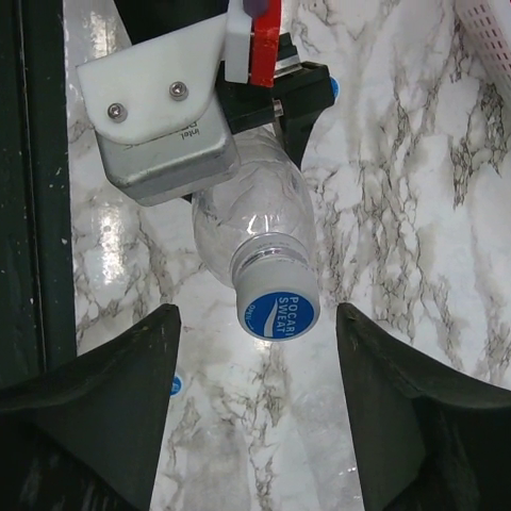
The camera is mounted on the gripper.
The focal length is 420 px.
[request] What's the lateral misalignment of the marble seen at (447, 242) relative to the jaws?
A. 7.5 inches right
B. 7.5 inches left
[reply] A
[request] Sideways distance, fingertips to the cap seen at (277, 287)?
[reply] 0.3 inches right.
[request] How far ahead along the tool axis is the marble seen at (447, 242) from the TCP?
A. 8.4 inches
B. 5.2 inches
[reply] A
